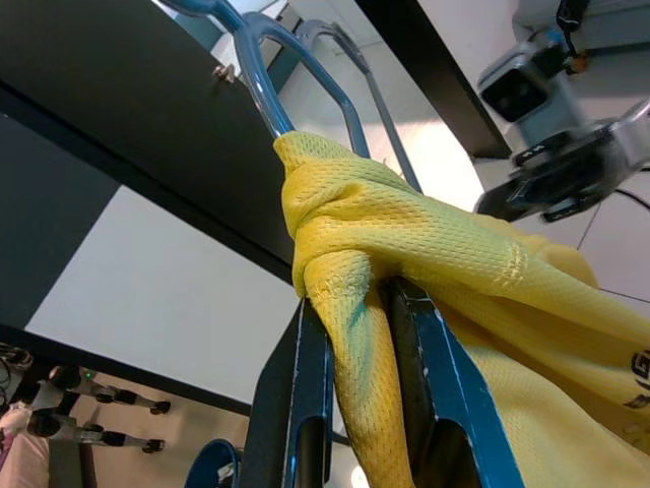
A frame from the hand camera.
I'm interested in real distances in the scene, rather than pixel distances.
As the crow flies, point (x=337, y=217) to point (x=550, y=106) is 12.0 in.
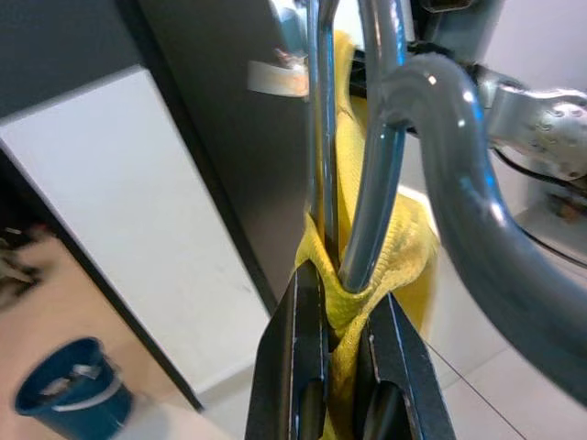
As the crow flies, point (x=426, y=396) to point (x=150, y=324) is 44.1 in.
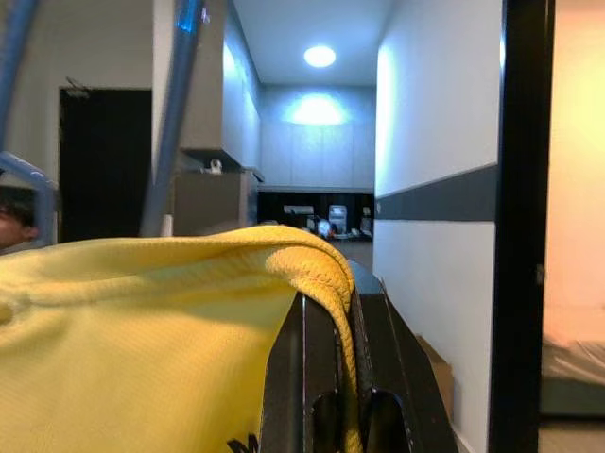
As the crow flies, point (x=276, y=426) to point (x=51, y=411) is 3.3 in.
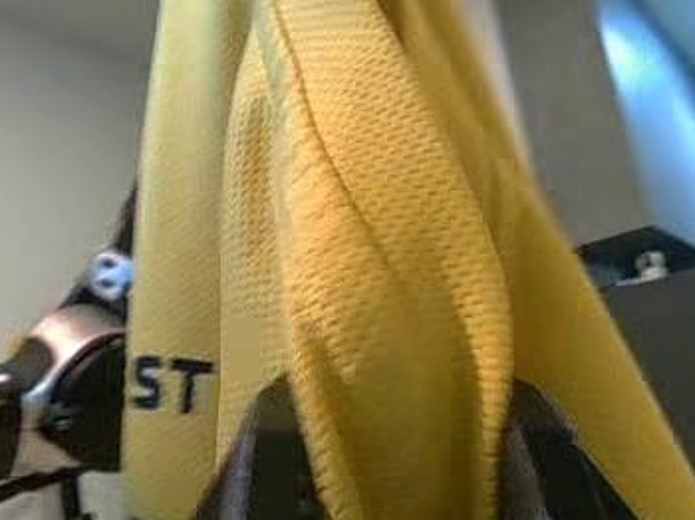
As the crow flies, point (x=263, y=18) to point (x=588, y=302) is 2.6 in.
